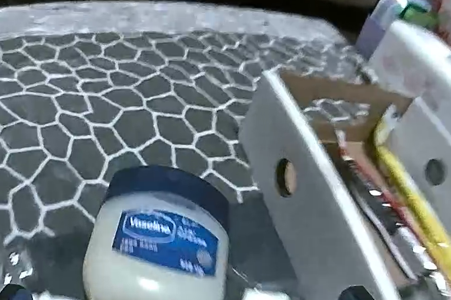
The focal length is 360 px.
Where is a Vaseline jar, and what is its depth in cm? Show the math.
Pixel: (158, 246)
Opposite edges: (92, 234), (227, 263)
Span in the image = √((227 - 92)² + (263 - 234)²) = 138 px
Actual span ≈ 6.7 cm
Distance = focal length · actual span / span in the image = 360 · 6.7 / 138 = 17.5 cm
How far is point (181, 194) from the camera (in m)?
0.184
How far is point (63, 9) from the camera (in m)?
0.377
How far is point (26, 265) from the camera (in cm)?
18.2
